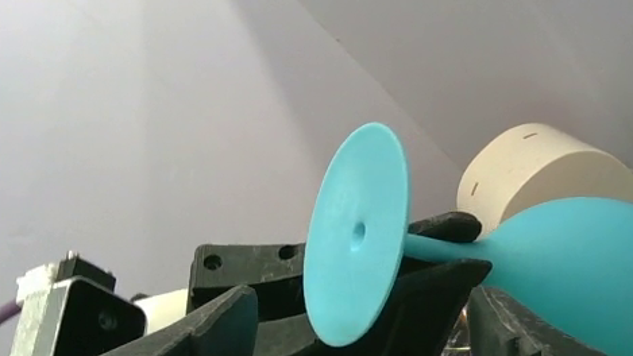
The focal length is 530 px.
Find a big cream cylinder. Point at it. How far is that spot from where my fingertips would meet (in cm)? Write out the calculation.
Where the fingertips would meet: pixel (362, 294), depth ≈ 14.9 cm
Big cream cylinder: pixel (532, 165), depth ≈ 72.1 cm
Ahead = object depth - fingertip depth = 72.1 - 14.9 = 57.2 cm
Right of the fingertips ≈ 20.0 cm
Down from the fingertips ≈ -11.1 cm
Straight-line distance = √(ahead² + right² + down²) = √(57.2² + 20.0² + (-11.1)²) = 61.6 cm
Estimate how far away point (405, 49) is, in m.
0.961
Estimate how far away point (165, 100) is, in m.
0.850
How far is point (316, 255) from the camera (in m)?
0.199
